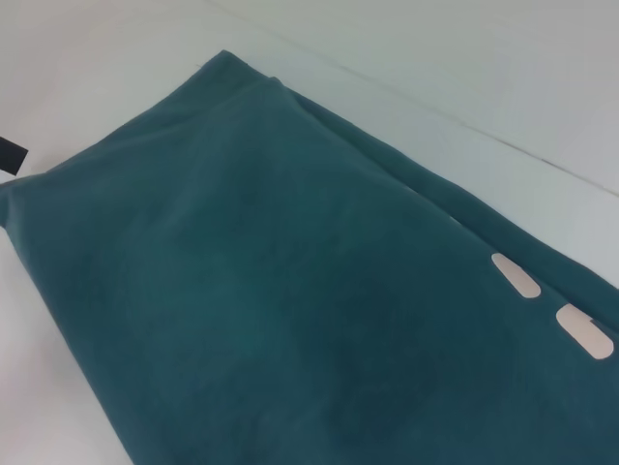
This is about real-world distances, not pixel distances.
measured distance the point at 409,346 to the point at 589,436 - 3.6 inches
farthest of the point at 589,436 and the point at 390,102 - the point at 390,102
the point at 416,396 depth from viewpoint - 11.4 inches
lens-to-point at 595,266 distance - 13.0 inches
